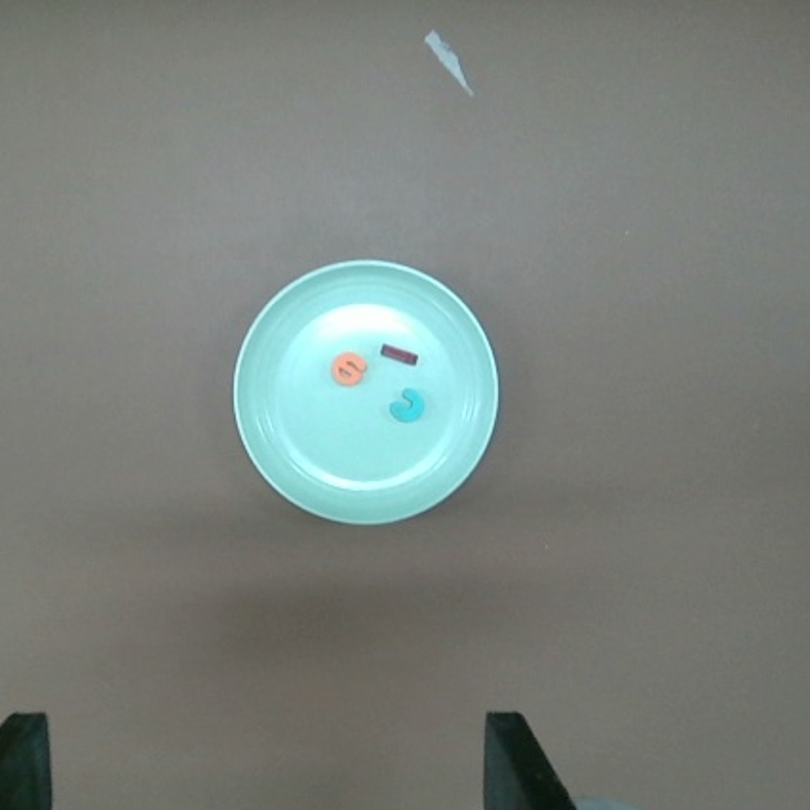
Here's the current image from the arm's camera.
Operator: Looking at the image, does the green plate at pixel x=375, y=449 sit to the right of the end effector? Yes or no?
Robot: yes
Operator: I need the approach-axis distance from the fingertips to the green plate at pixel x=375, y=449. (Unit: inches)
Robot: around 16.4 inches
